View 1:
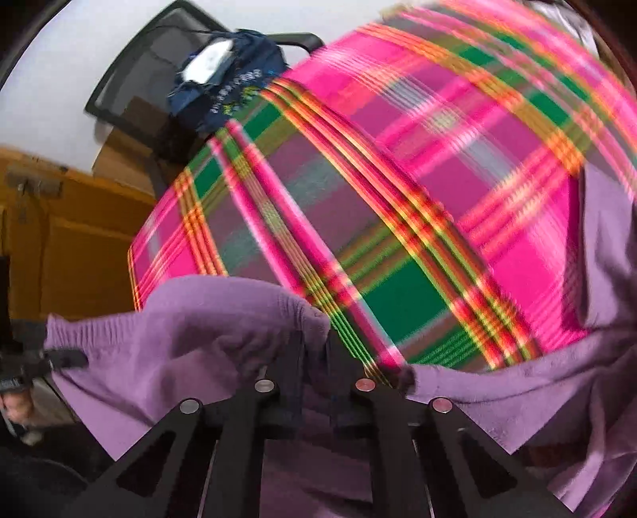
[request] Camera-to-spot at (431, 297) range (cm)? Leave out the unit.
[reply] 12.9
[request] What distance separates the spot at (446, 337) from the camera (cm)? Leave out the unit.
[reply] 12.2
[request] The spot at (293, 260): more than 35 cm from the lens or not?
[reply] no
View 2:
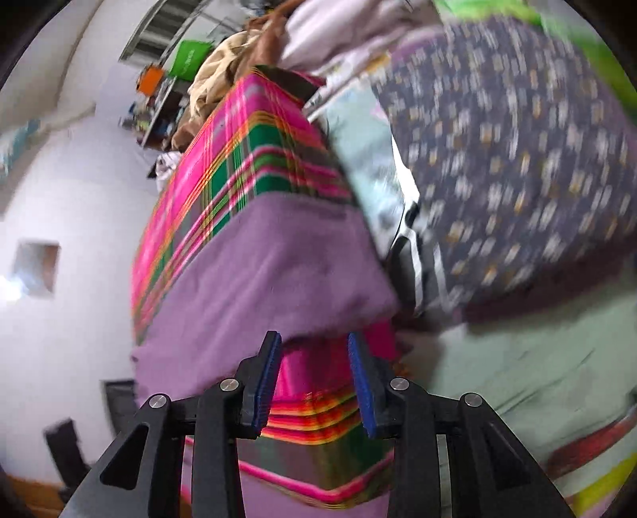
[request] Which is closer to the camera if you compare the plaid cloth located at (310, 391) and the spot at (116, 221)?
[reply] plaid cloth located at (310, 391)
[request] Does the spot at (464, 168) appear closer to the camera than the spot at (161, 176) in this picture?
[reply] yes
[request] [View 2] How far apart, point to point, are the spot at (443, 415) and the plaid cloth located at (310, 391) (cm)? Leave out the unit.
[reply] 9.0
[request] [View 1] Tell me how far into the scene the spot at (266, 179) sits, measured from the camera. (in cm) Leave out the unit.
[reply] 18.5
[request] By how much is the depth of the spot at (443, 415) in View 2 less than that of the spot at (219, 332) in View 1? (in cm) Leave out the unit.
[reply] 6.4
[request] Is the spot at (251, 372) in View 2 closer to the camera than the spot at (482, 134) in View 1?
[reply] yes
